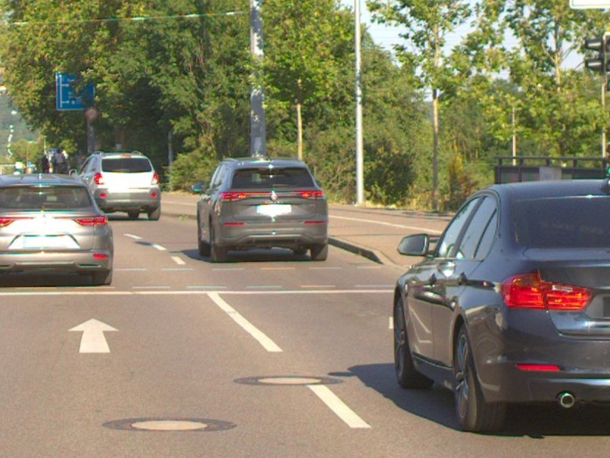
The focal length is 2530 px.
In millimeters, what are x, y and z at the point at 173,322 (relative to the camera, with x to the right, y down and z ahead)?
(-1312, 929, 25273)

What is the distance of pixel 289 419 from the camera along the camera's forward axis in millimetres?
15405

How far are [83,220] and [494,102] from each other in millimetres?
32423

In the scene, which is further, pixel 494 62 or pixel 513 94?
pixel 494 62

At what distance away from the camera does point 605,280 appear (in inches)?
513

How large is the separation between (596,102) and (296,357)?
1233 inches

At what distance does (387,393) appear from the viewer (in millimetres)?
17217

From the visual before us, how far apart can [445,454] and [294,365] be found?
6002mm

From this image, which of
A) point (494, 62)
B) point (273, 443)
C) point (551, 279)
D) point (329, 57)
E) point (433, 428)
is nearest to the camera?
point (551, 279)

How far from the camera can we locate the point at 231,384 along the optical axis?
17.9 metres

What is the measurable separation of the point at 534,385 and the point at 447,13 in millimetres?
48456

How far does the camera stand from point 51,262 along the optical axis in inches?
1218

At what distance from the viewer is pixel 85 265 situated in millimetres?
30954

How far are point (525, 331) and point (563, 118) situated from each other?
37.8 m

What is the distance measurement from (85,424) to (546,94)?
38564 millimetres

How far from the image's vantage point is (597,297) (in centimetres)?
1317

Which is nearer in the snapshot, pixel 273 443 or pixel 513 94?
pixel 273 443

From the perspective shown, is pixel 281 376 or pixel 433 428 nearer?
pixel 433 428

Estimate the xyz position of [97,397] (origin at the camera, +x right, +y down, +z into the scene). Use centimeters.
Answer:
(-138, 111, 1682)

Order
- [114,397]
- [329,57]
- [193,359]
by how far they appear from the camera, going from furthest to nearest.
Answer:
[329,57] → [193,359] → [114,397]

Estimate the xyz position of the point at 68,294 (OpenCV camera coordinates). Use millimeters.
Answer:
(-2848, 785, 30446)

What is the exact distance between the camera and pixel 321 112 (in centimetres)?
7494

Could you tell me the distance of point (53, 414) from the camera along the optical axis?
51.6 feet
